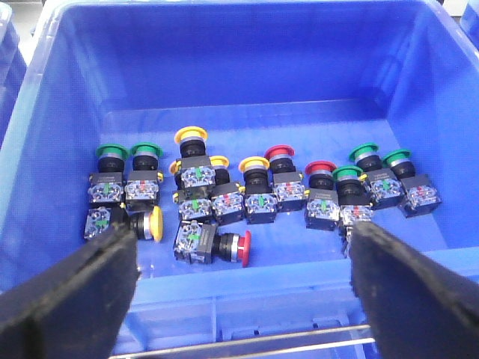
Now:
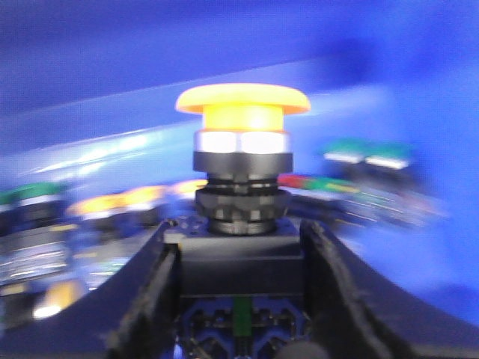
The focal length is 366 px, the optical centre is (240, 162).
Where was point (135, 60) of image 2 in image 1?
[226, 79]
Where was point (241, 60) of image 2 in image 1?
[295, 93]
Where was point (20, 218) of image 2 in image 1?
[134, 162]
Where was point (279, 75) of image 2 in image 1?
[322, 109]
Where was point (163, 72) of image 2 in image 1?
[240, 93]
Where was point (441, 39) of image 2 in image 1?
[437, 72]
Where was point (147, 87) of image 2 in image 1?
[226, 104]
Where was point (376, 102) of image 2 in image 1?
[394, 131]
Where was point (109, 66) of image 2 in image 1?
[208, 80]
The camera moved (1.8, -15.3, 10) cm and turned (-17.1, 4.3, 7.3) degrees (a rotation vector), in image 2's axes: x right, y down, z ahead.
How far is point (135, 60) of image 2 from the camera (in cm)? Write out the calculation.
Same point in image 1: (226, 79)
Lens distortion: small
With the camera's turn undone = (226, 79) rotated by (17.1, -4.3, -7.3) degrees = (175, -44)
Disparity in y = -44 - 60 = -104 px
Pixels from centre = -44 - 162 = -206 px
Depth = (focal length · move down - pixels from centre · move ahead) / disparity = (366 · (-15.3) - (-206) · 10) / (-104) = (-5599.8 - (-2060)) / (-104) = -3539.8 / (-104) = 34.0 cm
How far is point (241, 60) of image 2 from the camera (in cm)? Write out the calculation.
Same point in image 1: (295, 93)
Lens distortion: small
With the camera's turn undone = (295, 93) rotated by (17.1, -4.3, -7.3) degrees = (254, -35)
Disparity in y = -35 - 60 = -95 px
Pixels from centre = -35 - 162 = -197 px
Depth = (focal length · move down - pixels from centre · move ahead) / disparity = (366 · (-15.3) - (-197) · 10) / (-95) = (-5599.8 - (-1970)) / (-95) = -3629.8 / (-95) = 38.2 cm
